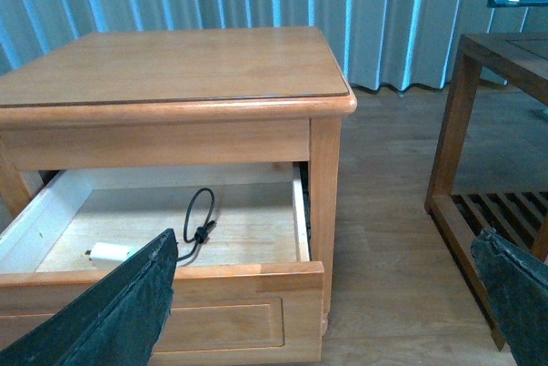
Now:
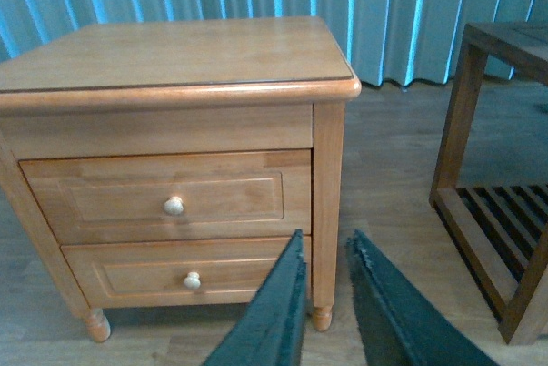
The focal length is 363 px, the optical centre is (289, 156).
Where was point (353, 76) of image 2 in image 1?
[350, 93]
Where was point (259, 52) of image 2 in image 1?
[257, 65]
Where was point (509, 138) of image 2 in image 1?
[504, 144]
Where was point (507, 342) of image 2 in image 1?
[500, 349]
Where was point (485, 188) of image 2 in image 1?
[480, 195]
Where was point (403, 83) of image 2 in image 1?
[400, 88]
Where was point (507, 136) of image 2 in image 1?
[502, 142]
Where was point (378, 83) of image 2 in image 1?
[375, 87]
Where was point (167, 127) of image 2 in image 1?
[167, 141]
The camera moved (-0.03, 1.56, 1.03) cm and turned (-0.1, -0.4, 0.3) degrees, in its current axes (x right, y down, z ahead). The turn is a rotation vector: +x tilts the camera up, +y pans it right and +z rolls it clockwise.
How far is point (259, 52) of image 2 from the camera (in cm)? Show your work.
Match in image 1: (257, 65)
Lens distortion: small
With the camera's turn undone = (257, 65) rotated by (0.1, 0.4, -0.3) degrees = (259, 65)
Disparity in y = 65 - 52 = 13 px
Pixels from centre = 65 - 156 = -91 px
Depth = (focal length · move down - pixels from centre · move ahead) / disparity = (363 · 1.56 - (-91) · 1.03) / 13 = (566.28 - (-93.73)) / 13 = 660.01 / 13 = 50.8 cm
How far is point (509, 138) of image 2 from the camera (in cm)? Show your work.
Match in image 1: (504, 144)
Lens distortion: small
With the camera's turn undone = (504, 144) rotated by (0.1, 0.4, -0.3) degrees = (507, 142)
Disparity in y = 142 - 138 = 4 px, too small to triangulate
Depth by eye ≈ 123.0 cm
